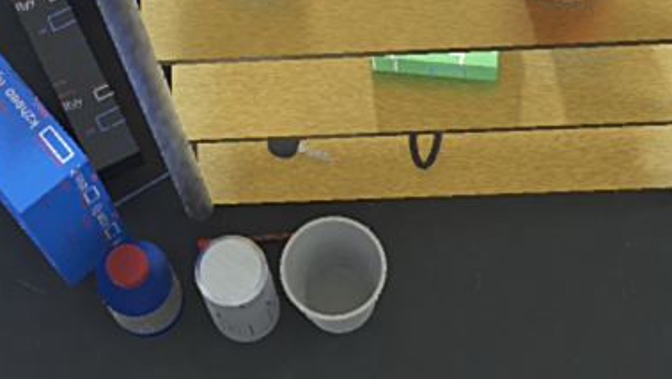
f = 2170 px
Estimate the distance from the camera to the spot at pixel (559, 100).
(1) 2.25 m (2) 1.55 m
(2)
how far apart the cup at (334, 271) and the spot at pixel (559, 100)
(1) 0.37 m (2) 0.26 m
(2)
How far away from the viewer does the cup at (334, 271) sit?
(1) 1.71 m (2) 1.09 m
(1)
Please report the distance between the lens and the spot at pixel (598, 190).
(1) 0.92 m (2) 1.72 m
(2)
How far from the camera would you say the spot at pixel (208, 215) is?
(1) 3.60 m (2) 7.49 m (3) 0.83 m (4) 1.73 m
(4)
does the spot at pixel (190, 169) exceed 3 m in distance from the camera
(1) Yes (2) No
(2)
